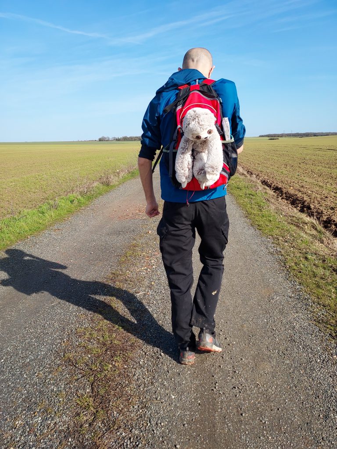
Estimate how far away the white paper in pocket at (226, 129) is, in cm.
228.3
